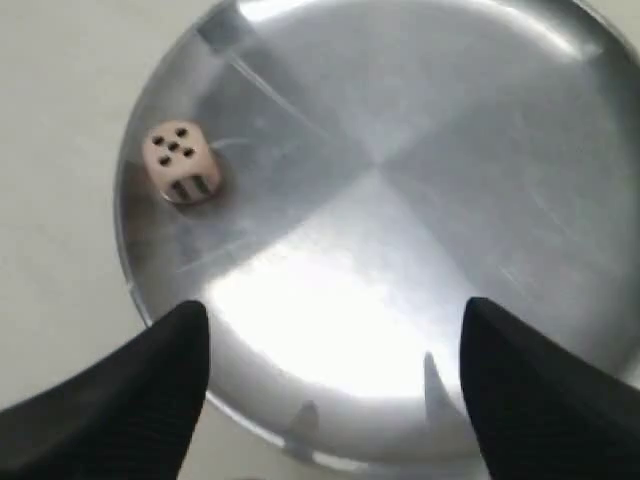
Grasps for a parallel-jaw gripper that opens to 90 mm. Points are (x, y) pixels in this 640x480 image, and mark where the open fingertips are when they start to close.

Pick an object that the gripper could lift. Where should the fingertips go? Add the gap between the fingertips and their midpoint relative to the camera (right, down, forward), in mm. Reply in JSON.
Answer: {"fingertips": [[142, 203], [231, 137]], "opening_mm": 56, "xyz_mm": [-67, -26, 253]}

